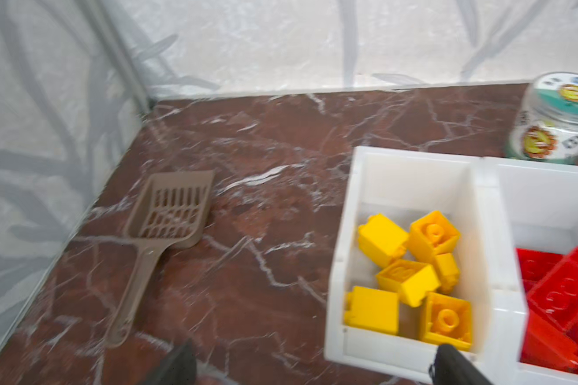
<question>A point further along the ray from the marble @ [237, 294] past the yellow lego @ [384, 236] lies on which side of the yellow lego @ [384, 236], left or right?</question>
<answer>right</answer>
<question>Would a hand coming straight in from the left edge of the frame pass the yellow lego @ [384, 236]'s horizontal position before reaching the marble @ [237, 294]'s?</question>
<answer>no</answer>
